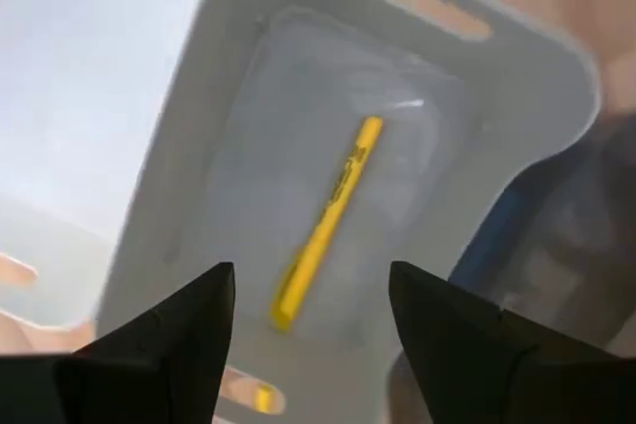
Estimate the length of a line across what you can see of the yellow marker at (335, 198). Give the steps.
Physical size ≈ 14.0 cm
Endpoints: (276, 327), (375, 115)
Apparent size = √((375 − 276)² + (327 − 115)²) = 234 px
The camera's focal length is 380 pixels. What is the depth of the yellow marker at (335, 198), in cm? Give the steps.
Distance = focal length × physical size / apparent size = 380 × 14.0 / 234 = 22.7 cm
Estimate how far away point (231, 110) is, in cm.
21.2
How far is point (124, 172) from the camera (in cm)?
22.7
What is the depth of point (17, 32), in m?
0.21
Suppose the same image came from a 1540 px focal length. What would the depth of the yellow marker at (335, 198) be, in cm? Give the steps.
Distance = focal length × physical size / apparent size = 1540 × 14.0 / 234 = 92.1 cm
